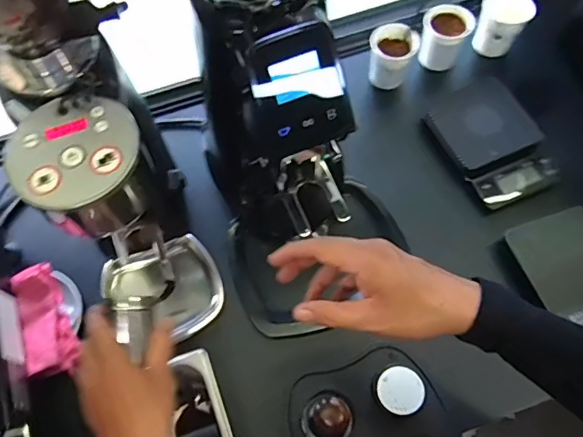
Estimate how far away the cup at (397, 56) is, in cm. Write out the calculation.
Opposite edges: (395, 22), (394, 89)
Physical size ≈ 10.5 cm
Size in the image = √((395 - 394)² + (89 - 22)²) = 67 px
Focal length ≈ 490 px
Depth = focal length × physical size / size in the image = 490 × 10.5 / 67 = 76.8 cm
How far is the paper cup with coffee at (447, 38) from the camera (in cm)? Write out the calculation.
Opposite edges: (445, 4), (445, 71)
Physical size ≈ 10.8 cm
Size in the image = 71 - 4 = 67 px
Depth = focal length × physical size / size in the image = 490 × 10.8 / 67 = 79.0 cm
